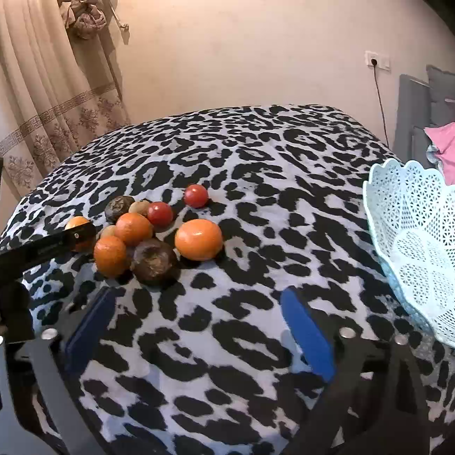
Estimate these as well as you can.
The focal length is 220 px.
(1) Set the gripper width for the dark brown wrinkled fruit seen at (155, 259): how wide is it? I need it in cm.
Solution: approximately 4.0 cm
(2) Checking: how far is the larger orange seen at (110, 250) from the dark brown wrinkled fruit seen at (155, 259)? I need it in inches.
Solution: approximately 1.7 in
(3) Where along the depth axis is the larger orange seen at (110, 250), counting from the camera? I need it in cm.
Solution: approximately 18.4 cm
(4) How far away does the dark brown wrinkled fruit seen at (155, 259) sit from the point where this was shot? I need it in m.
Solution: approximately 0.180 m
